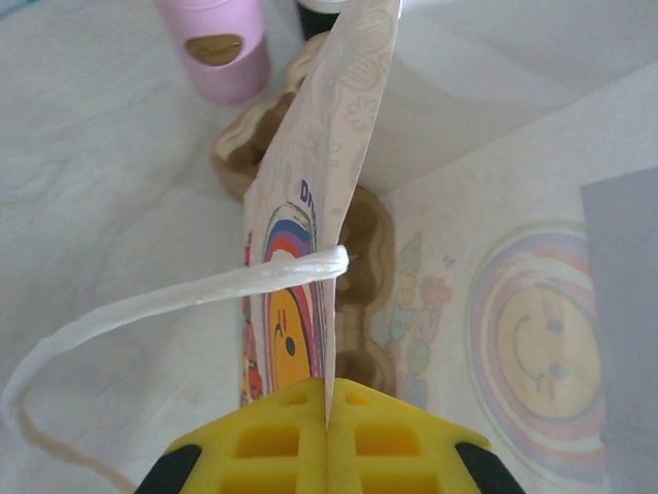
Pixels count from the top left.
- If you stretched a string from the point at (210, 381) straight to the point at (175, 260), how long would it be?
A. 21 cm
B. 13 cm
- B
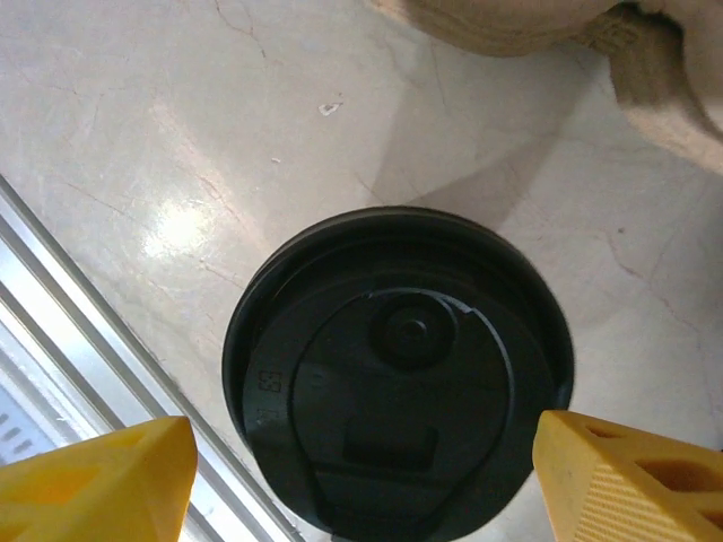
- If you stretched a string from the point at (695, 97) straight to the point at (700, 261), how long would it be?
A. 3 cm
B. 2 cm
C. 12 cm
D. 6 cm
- C
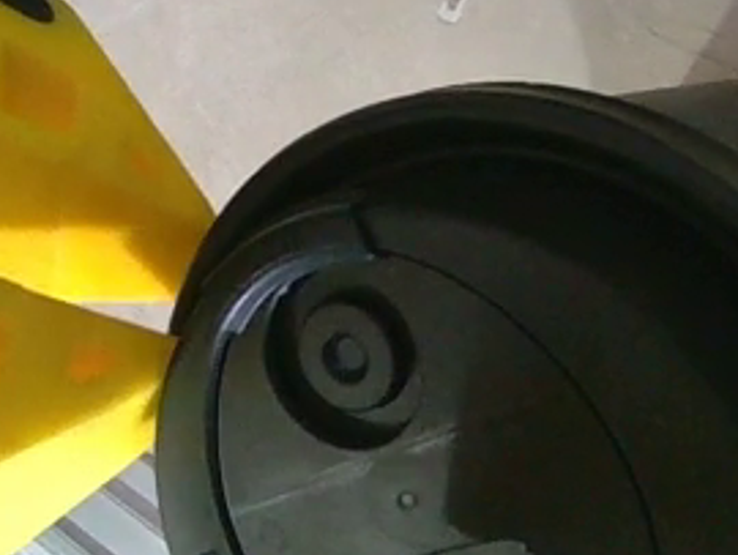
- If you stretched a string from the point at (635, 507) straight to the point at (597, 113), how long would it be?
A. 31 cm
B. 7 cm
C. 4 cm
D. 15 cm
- C
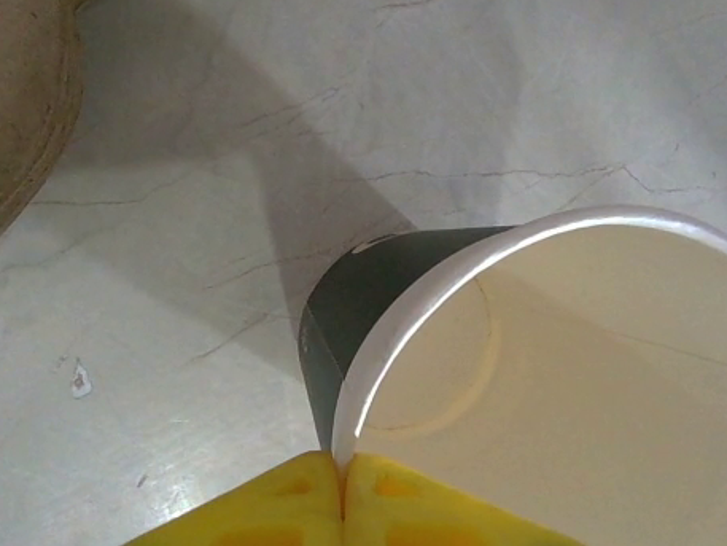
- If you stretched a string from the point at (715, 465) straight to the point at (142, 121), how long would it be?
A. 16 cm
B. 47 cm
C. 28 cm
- A
